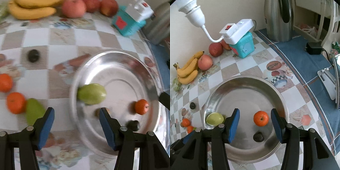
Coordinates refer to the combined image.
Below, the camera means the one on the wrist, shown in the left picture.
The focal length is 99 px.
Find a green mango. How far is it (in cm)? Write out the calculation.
Pixel: (91, 93)
Edges: (76, 94), (106, 94)
Size in pixels = 106 - 76 = 30 px
True size: about 5.3 cm
Distance from the camera = focal length * true size / size in pixels = 99 * 5.3 / 30 = 17.5 cm
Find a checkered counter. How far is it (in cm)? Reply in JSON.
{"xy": [61, 45], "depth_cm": 21.9}
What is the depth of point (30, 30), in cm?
21.8
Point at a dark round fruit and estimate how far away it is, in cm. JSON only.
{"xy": [132, 125], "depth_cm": 17.9}
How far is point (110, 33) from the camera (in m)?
0.265
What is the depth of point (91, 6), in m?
0.255
